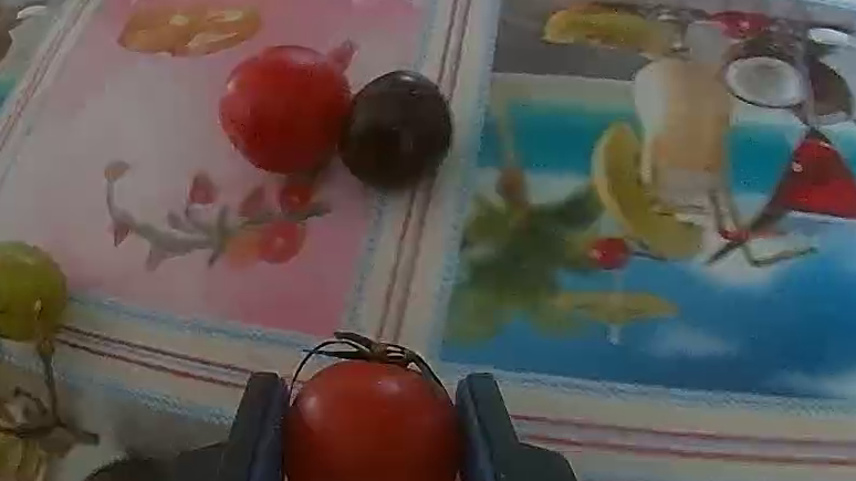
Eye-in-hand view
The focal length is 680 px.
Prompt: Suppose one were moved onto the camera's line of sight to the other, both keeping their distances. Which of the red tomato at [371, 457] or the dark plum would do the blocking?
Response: The red tomato

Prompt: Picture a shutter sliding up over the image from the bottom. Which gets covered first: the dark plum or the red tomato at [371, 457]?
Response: The red tomato

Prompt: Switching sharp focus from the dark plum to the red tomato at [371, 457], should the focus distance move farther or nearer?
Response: Nearer

